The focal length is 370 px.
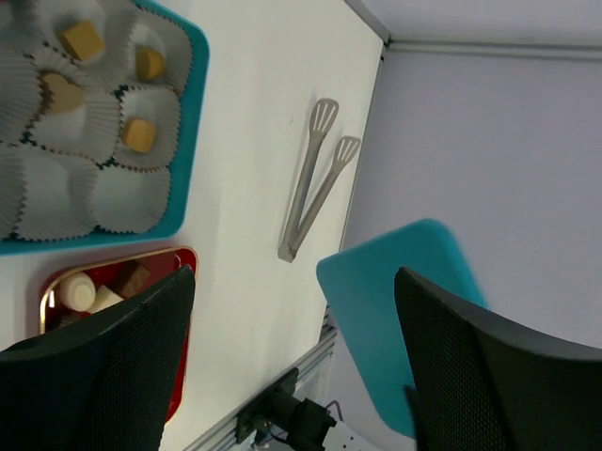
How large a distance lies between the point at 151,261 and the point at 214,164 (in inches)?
5.25

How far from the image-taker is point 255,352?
0.653 m

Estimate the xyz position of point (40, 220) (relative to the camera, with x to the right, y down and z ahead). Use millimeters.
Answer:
(-193, -5, 270)

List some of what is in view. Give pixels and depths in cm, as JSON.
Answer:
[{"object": "teal box", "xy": [94, 242], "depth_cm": 28.1}]

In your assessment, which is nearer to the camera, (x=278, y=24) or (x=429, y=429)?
(x=429, y=429)

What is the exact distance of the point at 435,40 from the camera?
78.6 cm

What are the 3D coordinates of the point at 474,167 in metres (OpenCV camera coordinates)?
(0.371, -0.129, 0.790)

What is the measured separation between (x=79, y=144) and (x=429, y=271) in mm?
274

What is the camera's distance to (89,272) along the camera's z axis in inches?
13.09

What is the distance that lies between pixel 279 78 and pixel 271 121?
0.059 metres

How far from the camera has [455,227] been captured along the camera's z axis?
82.0 centimetres

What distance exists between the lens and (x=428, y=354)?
108 mm

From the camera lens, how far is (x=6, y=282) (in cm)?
28.0

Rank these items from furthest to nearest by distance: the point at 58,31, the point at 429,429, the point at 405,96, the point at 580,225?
the point at 405,96 → the point at 580,225 → the point at 58,31 → the point at 429,429

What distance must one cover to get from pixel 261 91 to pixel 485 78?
541 millimetres

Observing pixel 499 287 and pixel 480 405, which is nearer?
pixel 480 405

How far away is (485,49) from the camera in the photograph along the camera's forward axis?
0.746 m

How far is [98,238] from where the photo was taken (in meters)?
0.292
